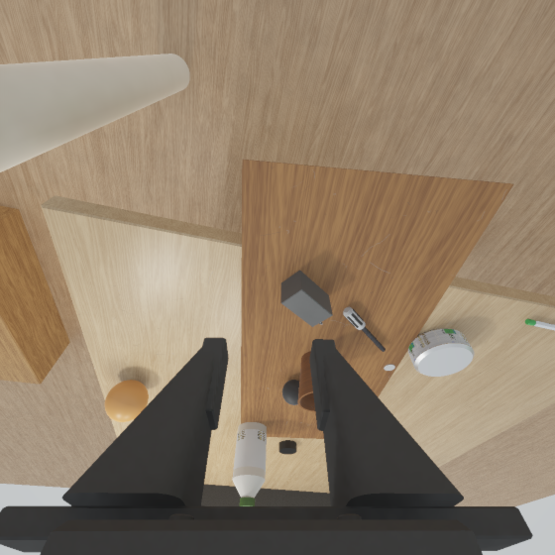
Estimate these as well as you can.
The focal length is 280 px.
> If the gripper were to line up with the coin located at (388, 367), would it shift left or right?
right
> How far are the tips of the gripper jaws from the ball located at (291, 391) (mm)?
about 408 millimeters
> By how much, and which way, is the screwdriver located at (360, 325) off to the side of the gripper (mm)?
right by 122 millimeters
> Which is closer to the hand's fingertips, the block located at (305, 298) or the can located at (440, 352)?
the block
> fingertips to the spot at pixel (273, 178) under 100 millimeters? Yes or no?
no
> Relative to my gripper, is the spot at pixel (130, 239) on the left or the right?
left
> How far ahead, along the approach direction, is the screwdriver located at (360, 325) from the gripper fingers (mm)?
about 197 millimeters
